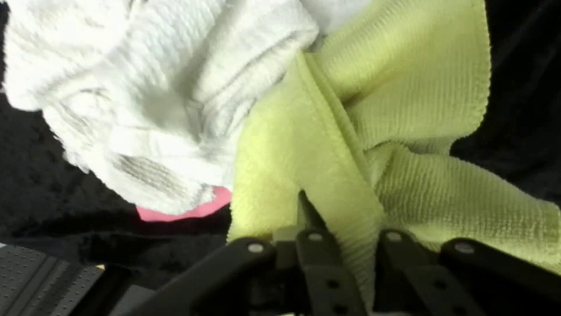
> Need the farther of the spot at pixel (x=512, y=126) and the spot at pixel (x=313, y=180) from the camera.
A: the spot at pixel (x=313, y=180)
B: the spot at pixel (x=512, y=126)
B
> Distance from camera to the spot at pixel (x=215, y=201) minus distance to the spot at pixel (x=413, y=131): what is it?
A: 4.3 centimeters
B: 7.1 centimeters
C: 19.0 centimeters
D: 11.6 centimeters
C
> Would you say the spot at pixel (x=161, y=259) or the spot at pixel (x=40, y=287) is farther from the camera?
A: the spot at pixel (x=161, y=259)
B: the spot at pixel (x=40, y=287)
B
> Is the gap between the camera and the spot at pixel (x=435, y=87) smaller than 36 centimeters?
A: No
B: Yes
B
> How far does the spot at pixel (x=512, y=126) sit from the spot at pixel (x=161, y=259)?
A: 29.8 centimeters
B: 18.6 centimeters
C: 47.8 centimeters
A
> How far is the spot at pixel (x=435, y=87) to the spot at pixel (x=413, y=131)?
1.6 centimeters.
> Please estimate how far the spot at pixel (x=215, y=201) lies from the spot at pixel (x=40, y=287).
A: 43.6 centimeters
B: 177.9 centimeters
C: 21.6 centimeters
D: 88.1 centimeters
D
